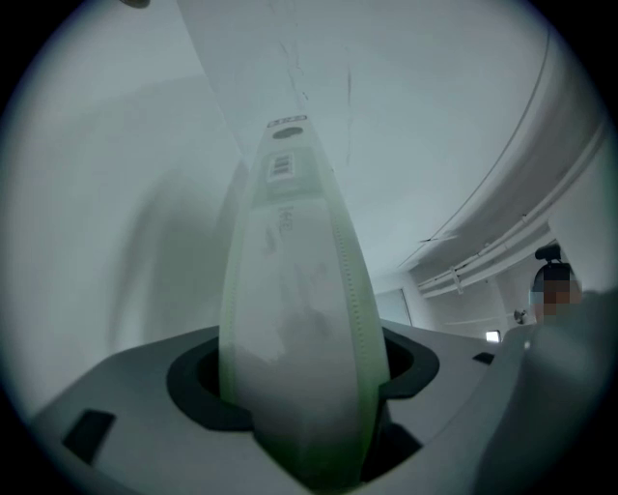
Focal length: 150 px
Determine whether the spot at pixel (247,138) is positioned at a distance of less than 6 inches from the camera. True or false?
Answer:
false
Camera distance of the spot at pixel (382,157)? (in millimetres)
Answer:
The spot at pixel (382,157) sits about 500 millimetres away.
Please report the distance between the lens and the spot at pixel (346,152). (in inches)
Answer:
It's 18.9 inches away.
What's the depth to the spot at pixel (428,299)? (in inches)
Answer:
Around 72.5 inches.
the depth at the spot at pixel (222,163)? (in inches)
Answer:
12.5 inches.
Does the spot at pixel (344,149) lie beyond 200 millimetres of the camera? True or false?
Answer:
true
